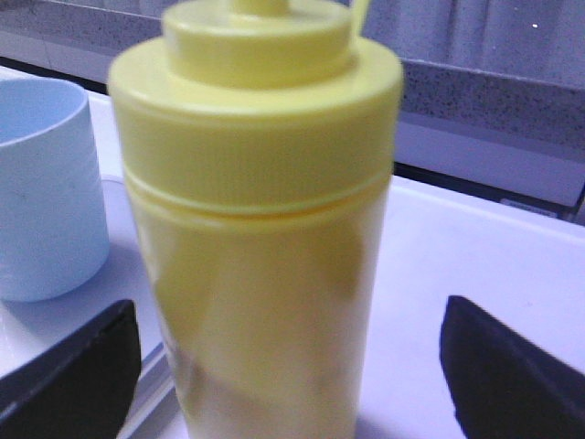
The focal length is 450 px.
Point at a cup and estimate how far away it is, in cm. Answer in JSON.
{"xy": [53, 230], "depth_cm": 18.6}
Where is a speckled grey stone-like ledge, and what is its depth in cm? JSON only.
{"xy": [69, 38], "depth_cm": 51.3}
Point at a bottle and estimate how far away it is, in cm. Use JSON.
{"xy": [257, 112], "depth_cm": 7.7}
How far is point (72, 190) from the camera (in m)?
0.184
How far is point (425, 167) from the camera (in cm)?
37.7
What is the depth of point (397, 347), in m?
0.236
